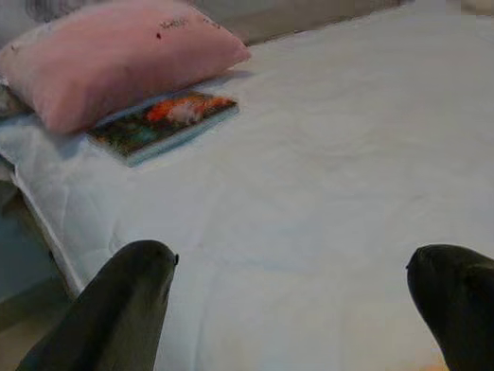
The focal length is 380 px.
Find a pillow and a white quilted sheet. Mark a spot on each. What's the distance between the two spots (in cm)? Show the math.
Pillow: at (107, 57), depth ≈ 59.6 cm
White quilted sheet: at (395, 132), depth ≈ 52.4 cm
Offset in the image plane ≈ 44.6 cm
Depth offset = 59.6 − 52.4 = 7.2 cm
Total distance = √(offset in the image plane² + depth offset²) = √(44.6² + 7.2²) = 45.2 cm
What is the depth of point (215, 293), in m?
0.327
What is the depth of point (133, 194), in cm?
48.0
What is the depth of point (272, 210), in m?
0.411
